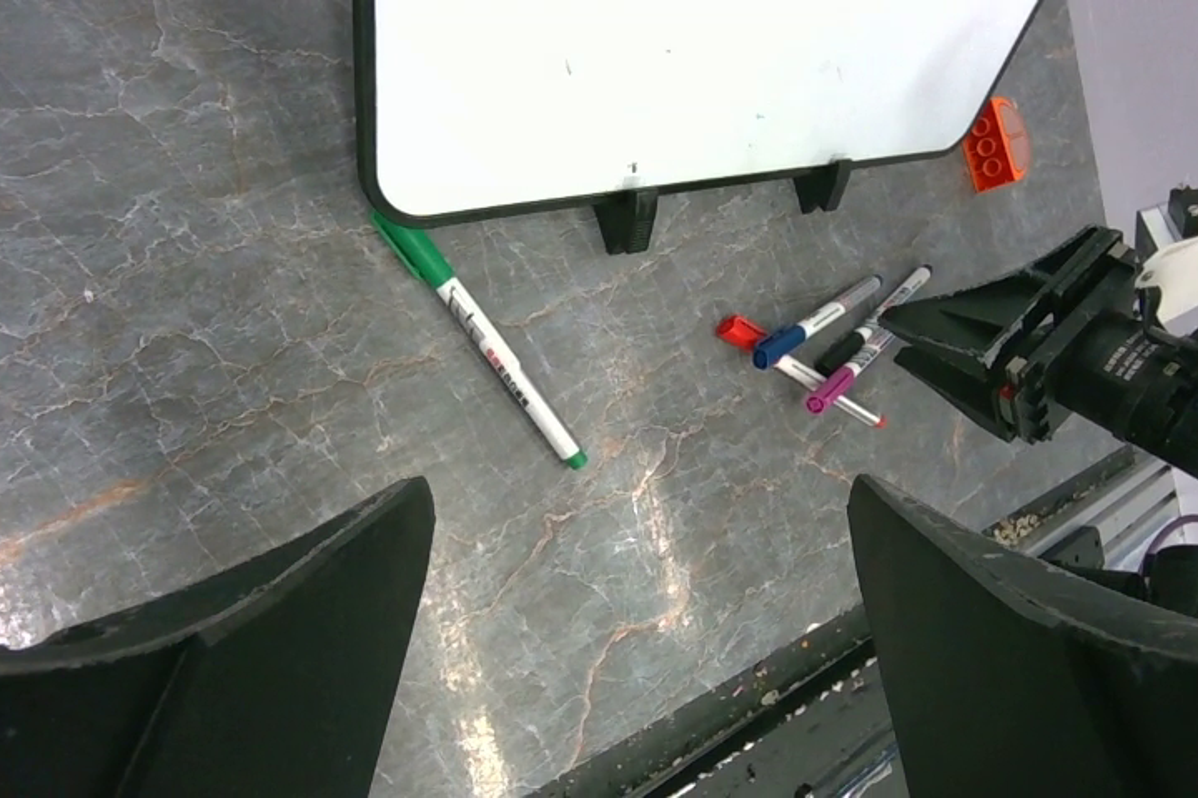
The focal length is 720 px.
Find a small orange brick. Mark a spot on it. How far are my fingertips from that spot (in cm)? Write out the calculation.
Where the fingertips would meet: at (639, 491), depth ≈ 14.9 cm
Small orange brick: at (994, 143), depth ≈ 54.3 cm
Forward = object depth − fingertip depth = 54.3 − 14.9 = 39.4 cm
Right of the fingertips ≈ 26.3 cm
Down from the fingertips ≈ -21.5 cm
Straight-line distance = √(forward² + right² + down²) = √(39.4² + 26.3² + (-21.5)²) = 52.0 cm
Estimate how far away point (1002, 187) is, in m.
0.591
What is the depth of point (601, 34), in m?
0.272
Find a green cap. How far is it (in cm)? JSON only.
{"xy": [416, 253], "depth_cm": 29.0}
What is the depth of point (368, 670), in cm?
11.5
